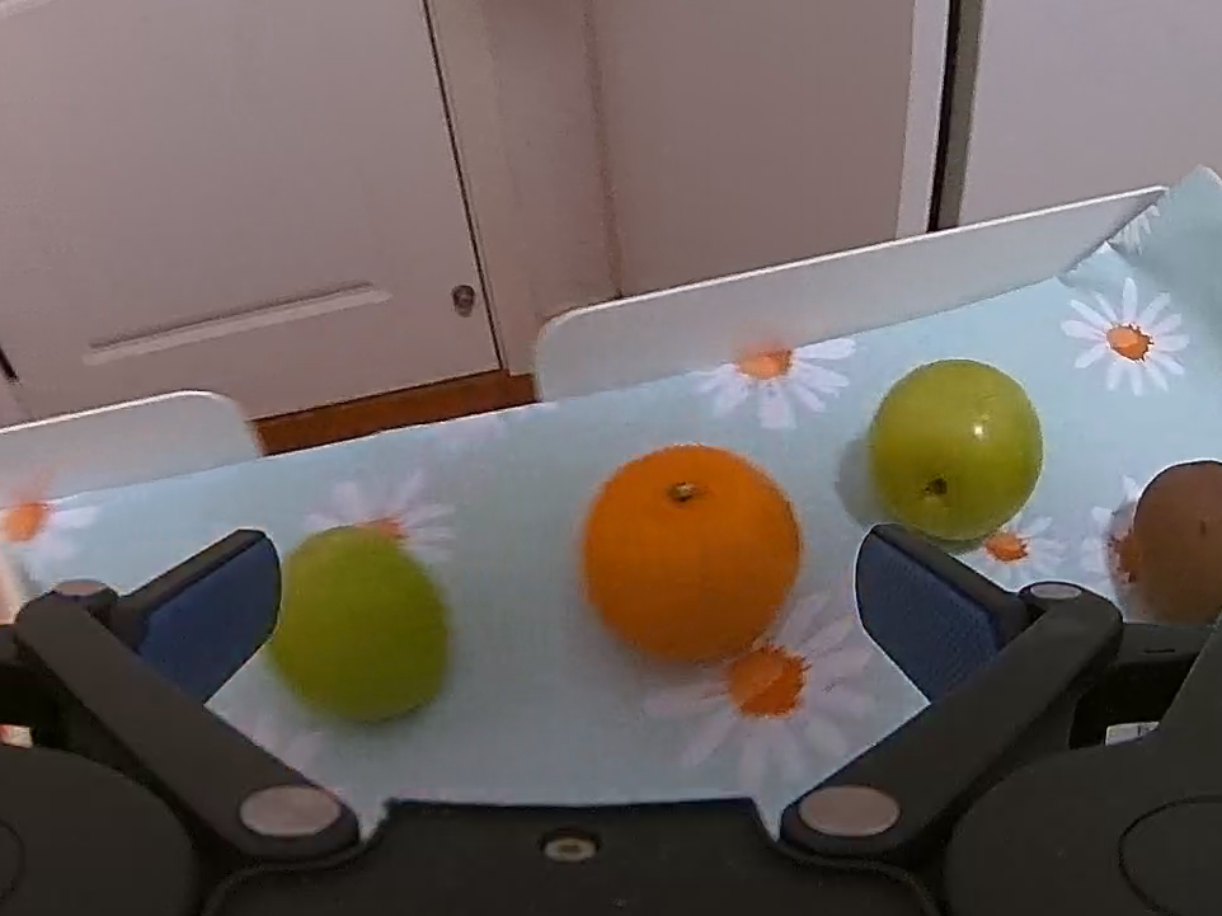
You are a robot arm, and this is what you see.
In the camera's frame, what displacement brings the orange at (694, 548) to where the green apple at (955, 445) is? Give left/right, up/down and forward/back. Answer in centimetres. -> right: 7.7, up: 2.3, forward: 1.6
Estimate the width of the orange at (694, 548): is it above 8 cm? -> No.
